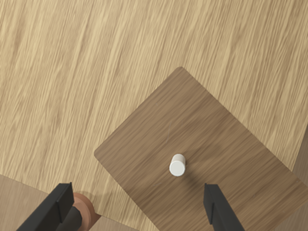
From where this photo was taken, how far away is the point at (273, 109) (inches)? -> 14.1 in
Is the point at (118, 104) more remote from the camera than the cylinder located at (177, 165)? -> Yes
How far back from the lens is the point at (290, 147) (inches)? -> 13.8 in
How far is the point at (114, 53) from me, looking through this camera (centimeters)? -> 41.0 cm
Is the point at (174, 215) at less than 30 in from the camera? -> Yes
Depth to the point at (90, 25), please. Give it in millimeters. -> 420 mm
